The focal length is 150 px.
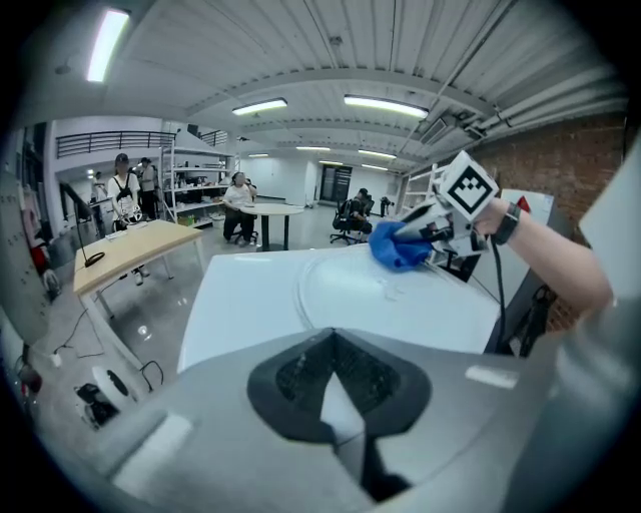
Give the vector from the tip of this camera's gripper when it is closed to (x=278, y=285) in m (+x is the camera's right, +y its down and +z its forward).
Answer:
(-0.069, -0.013, 0.075)

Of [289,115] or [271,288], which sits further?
[289,115]

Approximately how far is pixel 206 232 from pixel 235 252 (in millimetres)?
1335

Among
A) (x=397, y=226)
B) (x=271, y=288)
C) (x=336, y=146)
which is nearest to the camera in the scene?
(x=271, y=288)

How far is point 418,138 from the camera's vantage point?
8.739 feet

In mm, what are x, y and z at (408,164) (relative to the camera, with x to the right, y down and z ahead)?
(2841, -3103, 4423)

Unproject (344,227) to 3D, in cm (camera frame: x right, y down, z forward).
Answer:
(36.7, -53.9, 309.2)

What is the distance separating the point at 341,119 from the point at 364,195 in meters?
2.02

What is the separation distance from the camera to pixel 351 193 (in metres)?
5.20

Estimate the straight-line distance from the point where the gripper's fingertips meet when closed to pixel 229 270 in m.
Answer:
0.17

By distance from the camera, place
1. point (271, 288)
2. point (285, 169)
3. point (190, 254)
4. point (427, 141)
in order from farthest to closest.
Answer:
1. point (285, 169)
2. point (427, 141)
3. point (190, 254)
4. point (271, 288)

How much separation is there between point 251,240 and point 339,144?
170.37 inches

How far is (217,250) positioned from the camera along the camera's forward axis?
217.9 centimetres

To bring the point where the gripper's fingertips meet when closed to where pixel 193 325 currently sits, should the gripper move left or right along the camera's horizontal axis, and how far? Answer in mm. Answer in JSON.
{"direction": "left", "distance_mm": 139}

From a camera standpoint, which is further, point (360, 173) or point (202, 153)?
point (360, 173)

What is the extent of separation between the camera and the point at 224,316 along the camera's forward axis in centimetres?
13.0

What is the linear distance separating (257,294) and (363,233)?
10.795 ft

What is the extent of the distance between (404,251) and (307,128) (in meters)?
4.45

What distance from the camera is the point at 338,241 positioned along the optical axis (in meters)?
3.35

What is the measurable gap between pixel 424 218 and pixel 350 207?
9.418 feet

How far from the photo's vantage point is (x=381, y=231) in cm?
28.3

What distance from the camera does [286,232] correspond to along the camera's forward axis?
7.833 feet

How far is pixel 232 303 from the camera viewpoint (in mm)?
147

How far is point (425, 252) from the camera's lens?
0.23 m

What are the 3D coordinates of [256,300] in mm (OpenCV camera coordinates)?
(-78, 52, 157)

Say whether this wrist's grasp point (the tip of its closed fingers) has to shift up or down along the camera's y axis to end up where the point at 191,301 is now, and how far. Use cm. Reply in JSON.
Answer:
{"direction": "down", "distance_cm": 43.6}
